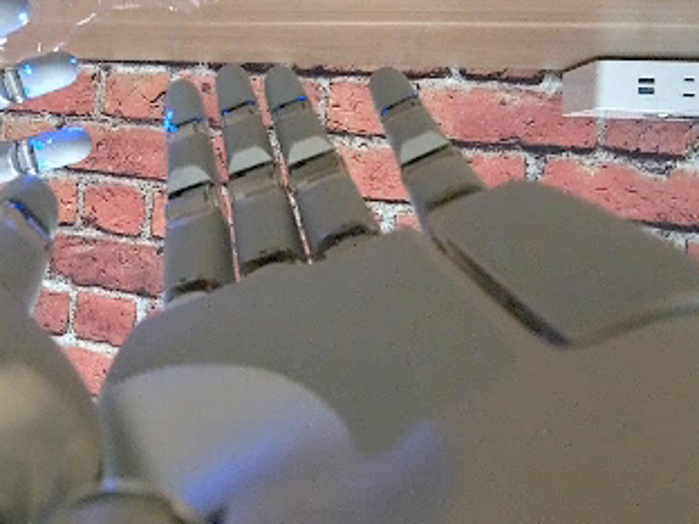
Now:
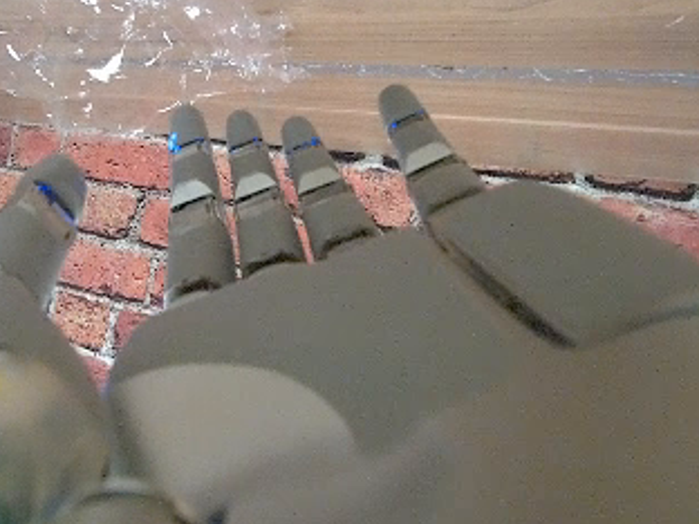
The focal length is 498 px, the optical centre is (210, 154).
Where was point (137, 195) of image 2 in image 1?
[56, 122]
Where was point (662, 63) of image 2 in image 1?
out of view
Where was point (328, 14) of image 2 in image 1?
out of view
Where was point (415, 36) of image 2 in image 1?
out of view
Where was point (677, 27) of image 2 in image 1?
out of view
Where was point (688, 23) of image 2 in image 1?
out of view
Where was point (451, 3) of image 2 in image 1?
out of view
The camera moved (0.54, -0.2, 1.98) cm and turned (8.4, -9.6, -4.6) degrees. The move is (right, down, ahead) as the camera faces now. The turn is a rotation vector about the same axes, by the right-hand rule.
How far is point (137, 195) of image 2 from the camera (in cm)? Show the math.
Match in image 1: (56, 122)
Lens distortion: small
With the camera's turn undone = (56, 122) rotated by (-8.4, 9.6, 4.6) degrees = (144, 187)
Disparity in y = 187 - 195 = -8 px, too small to triangulate
Depth ≈ 66.2 cm
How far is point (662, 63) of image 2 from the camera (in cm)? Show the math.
Match in image 1: out of view, so can't triangulate
Depth ≈ 24.2 cm
